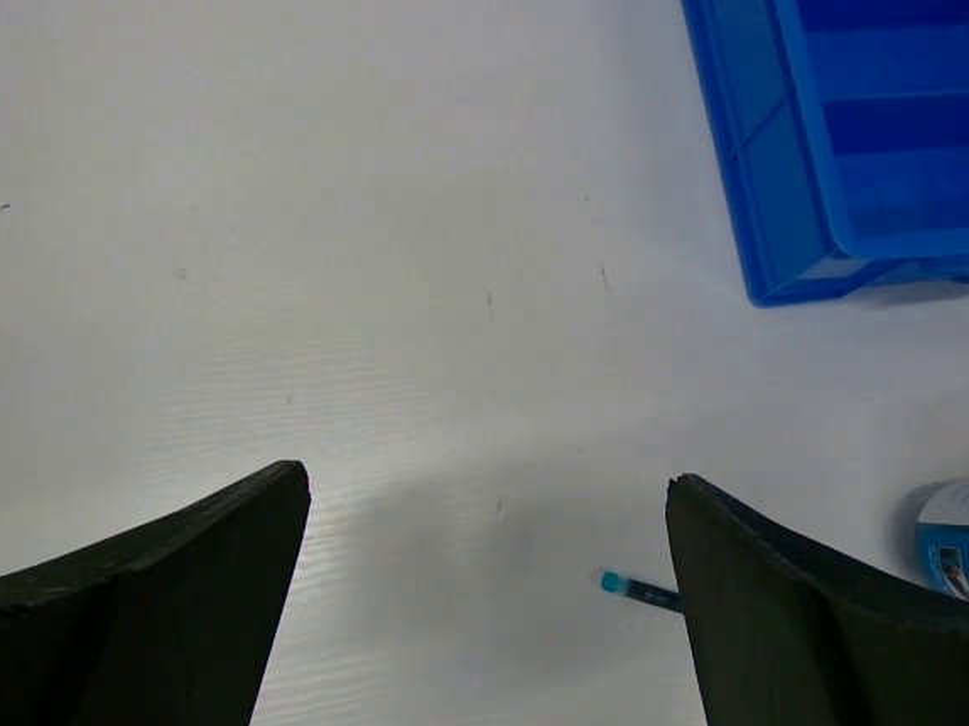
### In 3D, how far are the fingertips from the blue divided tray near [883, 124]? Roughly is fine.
The distance separating the blue divided tray near [883, 124] from the fingertips is 34 cm.

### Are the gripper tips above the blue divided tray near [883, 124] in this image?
No.

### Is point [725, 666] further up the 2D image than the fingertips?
No.

